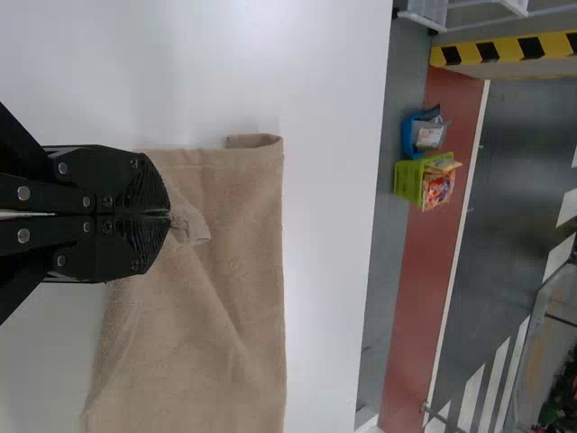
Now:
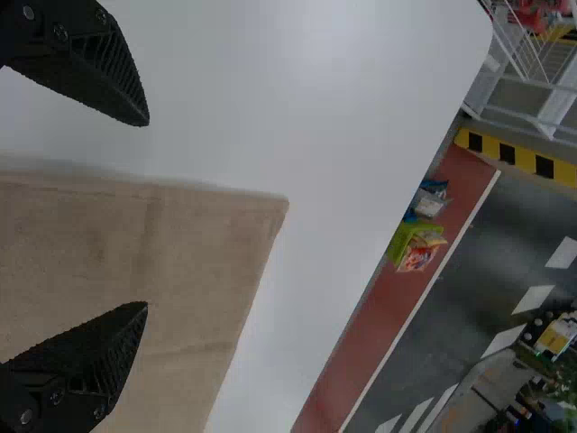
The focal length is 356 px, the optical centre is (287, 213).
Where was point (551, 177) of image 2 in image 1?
[541, 54]
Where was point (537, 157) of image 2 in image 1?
[520, 40]
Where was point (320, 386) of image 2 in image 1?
[391, 359]
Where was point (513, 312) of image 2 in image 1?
[557, 225]
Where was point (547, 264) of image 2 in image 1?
[573, 164]
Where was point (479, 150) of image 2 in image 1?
[458, 61]
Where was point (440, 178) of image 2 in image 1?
[430, 104]
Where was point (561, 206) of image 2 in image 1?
[563, 100]
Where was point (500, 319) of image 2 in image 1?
[546, 239]
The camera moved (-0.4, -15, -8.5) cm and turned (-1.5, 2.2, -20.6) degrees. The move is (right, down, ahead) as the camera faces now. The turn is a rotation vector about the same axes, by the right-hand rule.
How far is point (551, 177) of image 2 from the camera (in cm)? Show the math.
In image 1: (541, 54)
Lens distortion: small
Corrected for the turn = (541, 54) rotated by (1.5, -2.2, 20.6) degrees = (563, 143)
Disparity in y = 143 - 177 = -34 px
Pixels from centre = 143 - 213 = -70 px
Depth = (focal length * move down - pixels from centre * move ahead) / disparity = (356 * (-15) - (-70) * (-8.5)) / (-34) = (-5340 - 595) / (-34) = -5935 / (-34) = 174.6 cm
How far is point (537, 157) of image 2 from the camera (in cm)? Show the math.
In image 1: (520, 40)
Lens distortion: small
Corrected for the turn = (520, 40) rotated by (1.5, -2.2, 20.6) degrees = (550, 123)
Disparity in y = 123 - 157 = -34 px
Pixels from centre = 123 - 213 = -90 px
Depth = (focal length * move down - pixels from centre * move ahead) / disparity = (356 * (-15) - (-90) * (-8.5)) / (-34) = (-5340 - 765) / (-34) = -6105 / (-34) = 179.6 cm
